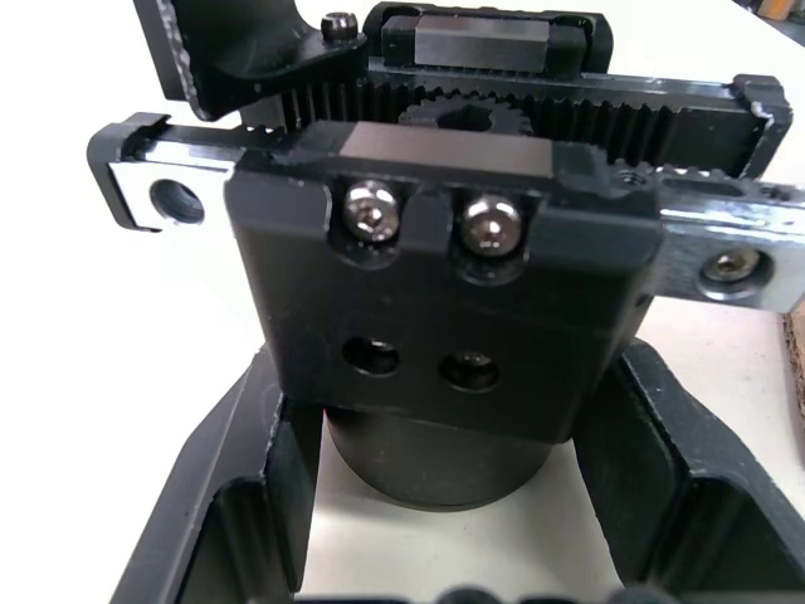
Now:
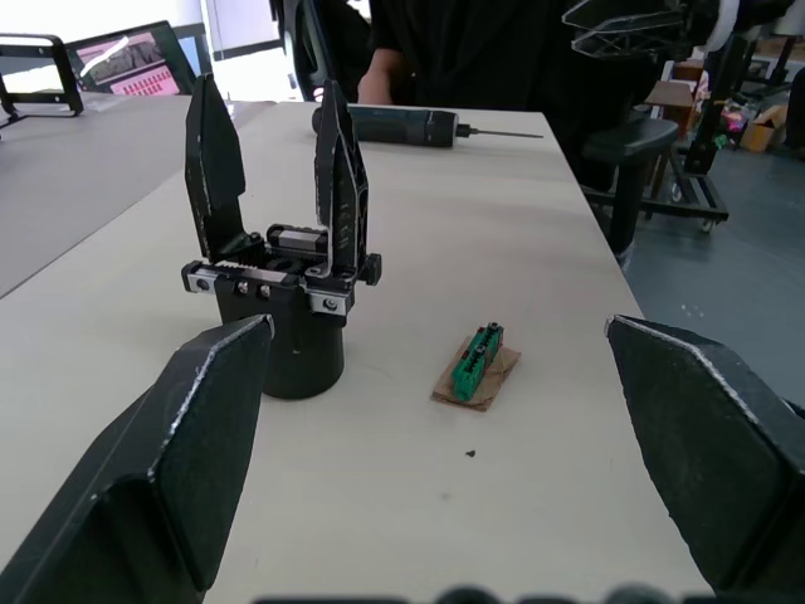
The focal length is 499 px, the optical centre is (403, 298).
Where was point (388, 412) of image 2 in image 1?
hidden
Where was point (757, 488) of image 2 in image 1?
on the gripper
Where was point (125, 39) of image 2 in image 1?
out of view
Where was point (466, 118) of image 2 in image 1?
out of view
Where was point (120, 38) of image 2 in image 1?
out of view
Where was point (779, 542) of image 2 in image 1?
on the gripper
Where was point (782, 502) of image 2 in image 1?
on the gripper
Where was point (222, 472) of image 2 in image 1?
on the gripper
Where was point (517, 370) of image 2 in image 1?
out of view
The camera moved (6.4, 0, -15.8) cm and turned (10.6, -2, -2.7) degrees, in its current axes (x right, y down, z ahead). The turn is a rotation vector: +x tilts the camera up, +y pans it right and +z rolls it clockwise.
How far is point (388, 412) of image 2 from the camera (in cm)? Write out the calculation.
Match in image 1: hidden, so can't triangulate
Depth ≈ 24.1 cm
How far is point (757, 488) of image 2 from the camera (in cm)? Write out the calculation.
Match in image 1: it moves with the camera, so can't triangulate
Depth ≈ 6.2 cm
